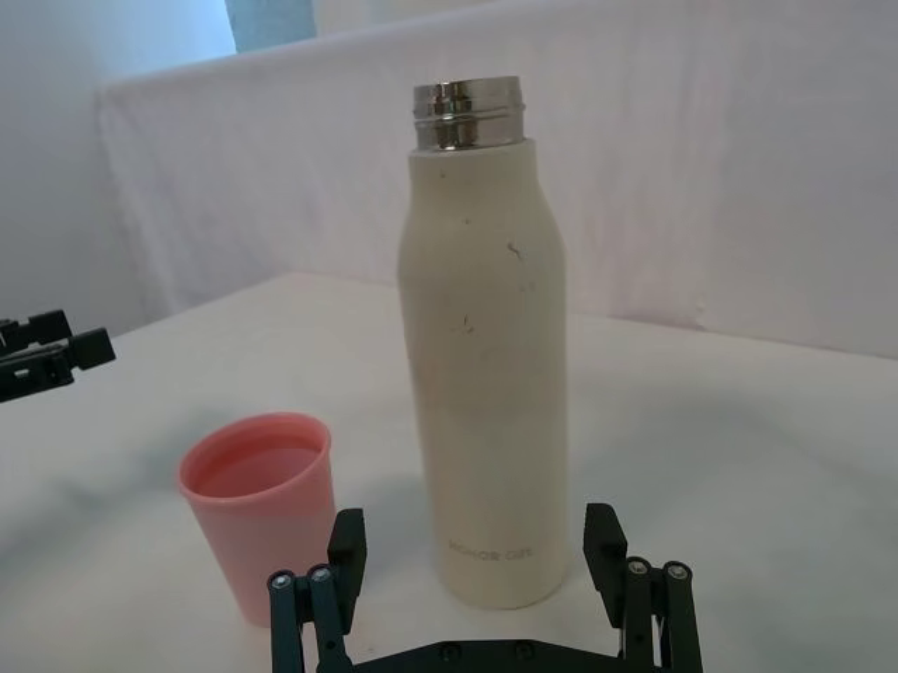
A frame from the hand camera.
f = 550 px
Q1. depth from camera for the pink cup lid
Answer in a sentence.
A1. The pink cup lid is at a depth of 22.2 cm.

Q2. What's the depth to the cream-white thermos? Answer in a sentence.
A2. The distance from the camera to the cream-white thermos is 20.2 cm.

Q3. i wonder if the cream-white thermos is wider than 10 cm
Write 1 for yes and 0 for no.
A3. 0

